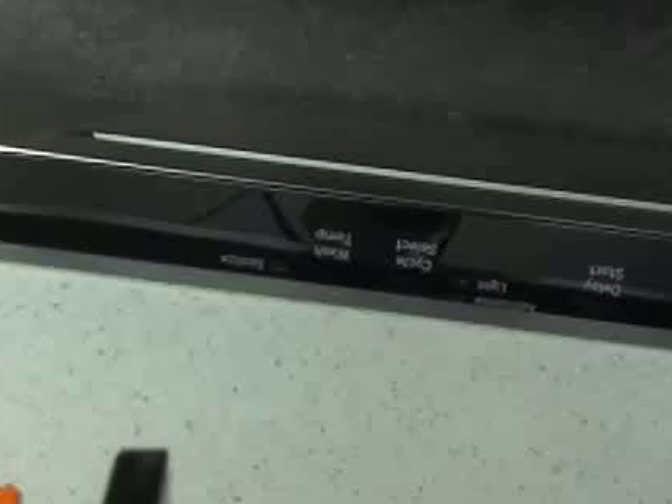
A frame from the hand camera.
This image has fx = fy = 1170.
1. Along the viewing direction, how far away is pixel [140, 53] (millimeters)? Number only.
1240
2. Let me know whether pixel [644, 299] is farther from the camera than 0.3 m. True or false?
true
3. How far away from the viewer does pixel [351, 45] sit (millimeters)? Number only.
1236
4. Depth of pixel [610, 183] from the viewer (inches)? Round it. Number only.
49
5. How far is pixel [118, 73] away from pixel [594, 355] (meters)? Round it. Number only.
0.95
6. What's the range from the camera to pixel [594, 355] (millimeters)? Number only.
371
